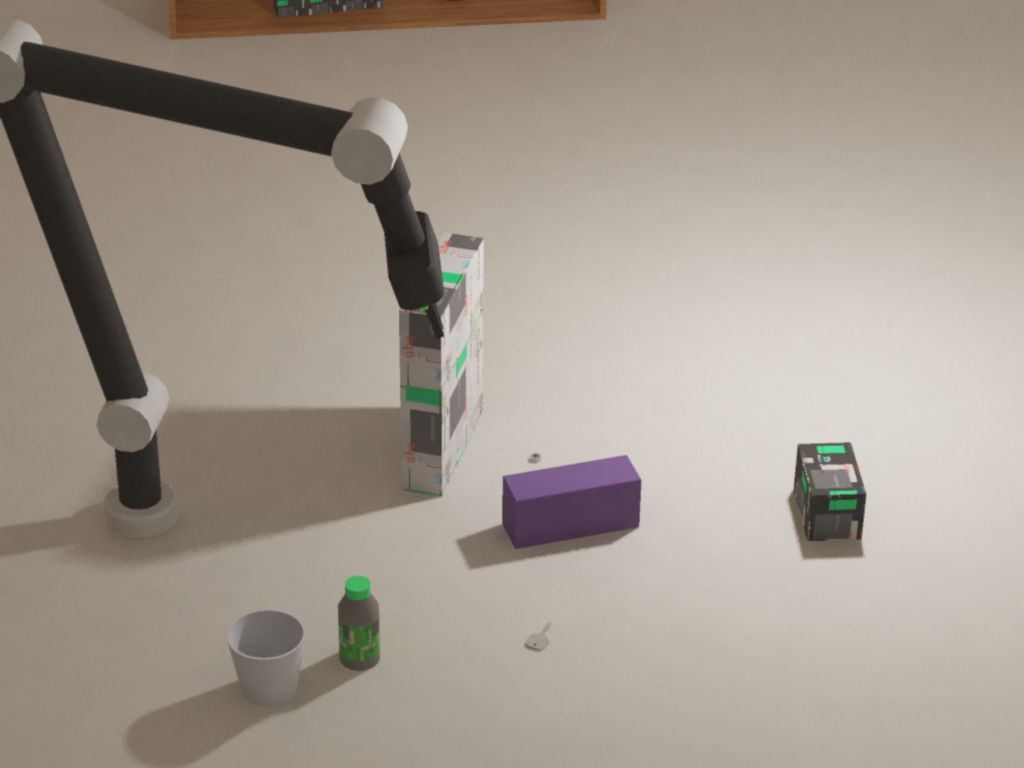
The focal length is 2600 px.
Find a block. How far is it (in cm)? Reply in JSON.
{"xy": [571, 501], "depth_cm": 326.3}
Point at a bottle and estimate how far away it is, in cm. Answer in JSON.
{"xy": [358, 625], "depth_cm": 304.2}
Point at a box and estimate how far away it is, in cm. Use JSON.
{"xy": [442, 371], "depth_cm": 326.5}
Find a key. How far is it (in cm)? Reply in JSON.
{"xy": [538, 639], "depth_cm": 312.8}
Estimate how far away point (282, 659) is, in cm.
297.6
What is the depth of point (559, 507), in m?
3.263
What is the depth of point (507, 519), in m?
3.292
